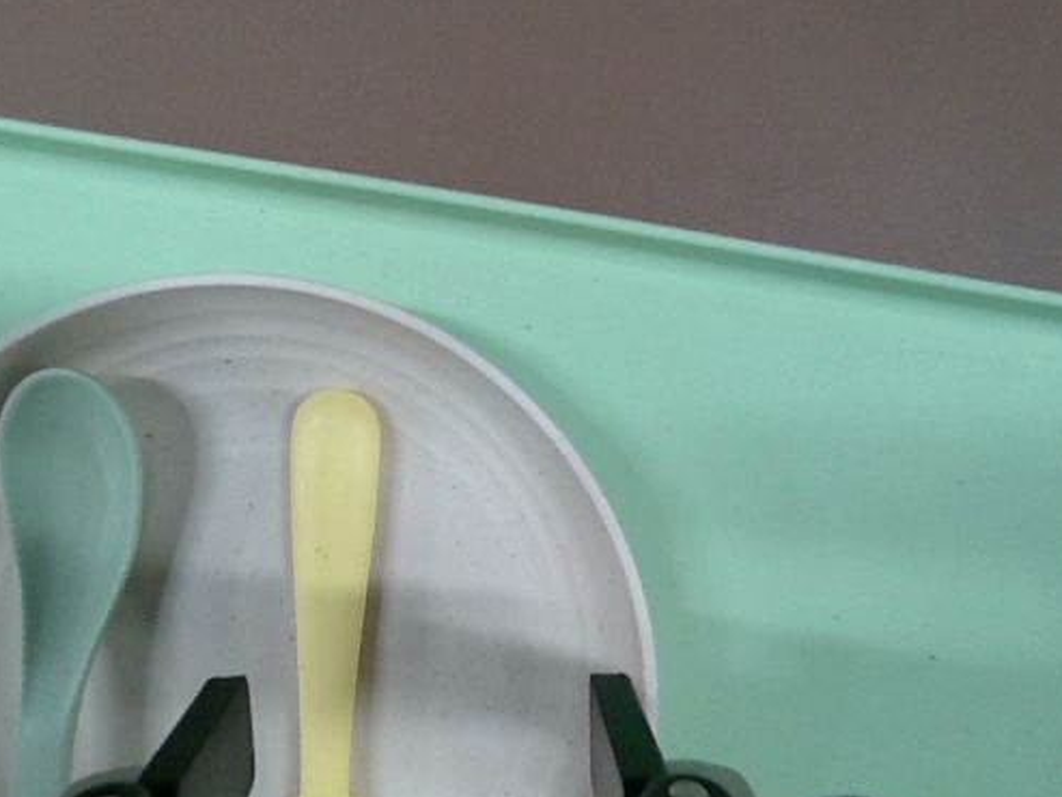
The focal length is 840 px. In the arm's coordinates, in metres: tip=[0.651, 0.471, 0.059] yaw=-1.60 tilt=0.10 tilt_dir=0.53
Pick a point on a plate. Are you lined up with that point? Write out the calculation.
Plate: at (492, 511)
Going straight down, the gripper lands at: (441, 632)
Gap right in the image: about 0.014 m
Gap up in the image: about 0.031 m
Image right, in the arm's axes = (cos(yaw), sin(yaw)) = (cos(-1.60), sin(-1.60)) = (-0.029, -1.000)
Image up, in the arm's axes = (-sin(yaw), cos(yaw)) = (1.000, -0.029)
Move = gap right * image right + gap up * image up = 0.014 * (-0.029, -1.000) + 0.031 * (1.000, -0.029) = (0.031, -0.015) m
New position = tip + move = (0.651, 0.471) + (0.031, -0.015) = (0.682, 0.456) m
Length of the move = sqrt(0.031^2 + (-0.015)^2) = 0.034 m
Lined up (within 0.02 m)? 0.034 >= 0.02, so no
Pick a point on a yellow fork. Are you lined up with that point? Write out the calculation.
Yellow fork: at (332, 597)
Going straight down, the gripper lands at: (441, 632)
Gap right in the image: about -0.025 m
Gap up in the image: about 0.011 m
Image right, in the arm's axes = (cos(yaw), sin(yaw)) = (cos(-1.60), sin(-1.60)) = (-0.029, -1.000)
Image up, in the arm's axes = (-sin(yaw), cos(yaw)) = (1.000, -0.029)
Move = gap right * image right + gap up * image up = -0.025 * (-0.029, -1.000) + 0.011 * (1.000, -0.029) = (0.012, 0.025) m
New position = tip + move = (0.651, 0.471) + (0.012, 0.025) = (0.663, 0.496) m
Length of the move = sqrt(0.012^2 + 0.025^2) = 0.028 m
Lined up (within 0.02 m)? 0.028 >= 0.02, so no
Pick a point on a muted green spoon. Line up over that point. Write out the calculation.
Muted green spoon: at (61, 511)
Going straight down, the gripper lands at: (441, 632)
Gap right in the image: about -0.091 m
Gap up in the image: about 0.033 m
Image right, in the arm's axes = (cos(yaw), sin(yaw)) = (cos(-1.60), sin(-1.60)) = (-0.029, -1.000)
Image up, in the arm's axes = (-sin(yaw), cos(yaw)) = (1.000, -0.029)
Move = gap right * image right + gap up * image up = -0.091 * (-0.029, -1.000) + 0.033 * (1.000, -0.029) = (0.036, 0.090) m
New position = tip + move = (0.651, 0.471) + (0.036, 0.090) = (0.687, 0.561) m
Length of the move = sqrt(0.036^2 + 0.090^2) = 0.097 m
Lined up to begin with (within 0.02 m)? 0.097 >= 0.02, so no
